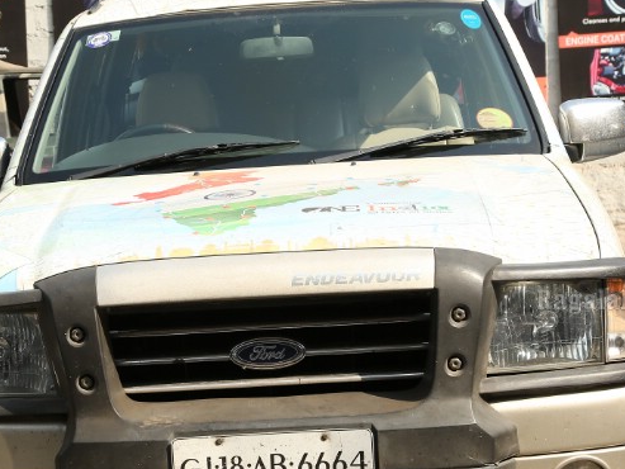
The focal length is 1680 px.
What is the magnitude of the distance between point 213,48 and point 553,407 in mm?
2086

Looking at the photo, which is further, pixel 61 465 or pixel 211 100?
pixel 211 100

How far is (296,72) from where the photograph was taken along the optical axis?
533 cm

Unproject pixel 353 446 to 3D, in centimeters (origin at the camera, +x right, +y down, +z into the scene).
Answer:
(9, 47, 377)

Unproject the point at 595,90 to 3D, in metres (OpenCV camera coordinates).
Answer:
(2.67, -1.36, 16.15)

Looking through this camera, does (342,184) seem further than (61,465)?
Yes

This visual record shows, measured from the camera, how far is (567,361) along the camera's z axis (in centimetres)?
397

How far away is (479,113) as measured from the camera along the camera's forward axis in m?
5.24

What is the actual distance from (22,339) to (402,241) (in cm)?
93

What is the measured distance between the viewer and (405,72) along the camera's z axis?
5.35 m

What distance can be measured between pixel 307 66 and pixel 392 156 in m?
0.57

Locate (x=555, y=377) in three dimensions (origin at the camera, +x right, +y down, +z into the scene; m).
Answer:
(0.56, 0.33, 3.91)

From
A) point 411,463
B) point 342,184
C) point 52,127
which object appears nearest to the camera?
point 411,463

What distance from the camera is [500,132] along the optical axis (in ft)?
16.7

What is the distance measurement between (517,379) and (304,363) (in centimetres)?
49

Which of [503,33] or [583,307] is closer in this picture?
[583,307]

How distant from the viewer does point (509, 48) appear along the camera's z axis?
18.0 feet

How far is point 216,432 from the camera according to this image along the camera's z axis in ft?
12.3

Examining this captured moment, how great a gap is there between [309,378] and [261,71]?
172cm

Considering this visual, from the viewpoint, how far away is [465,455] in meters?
3.77

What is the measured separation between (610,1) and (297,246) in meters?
12.7

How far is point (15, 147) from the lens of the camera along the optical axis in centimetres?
533

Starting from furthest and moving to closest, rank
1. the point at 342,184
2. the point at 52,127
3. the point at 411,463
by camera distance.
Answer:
the point at 52,127
the point at 342,184
the point at 411,463
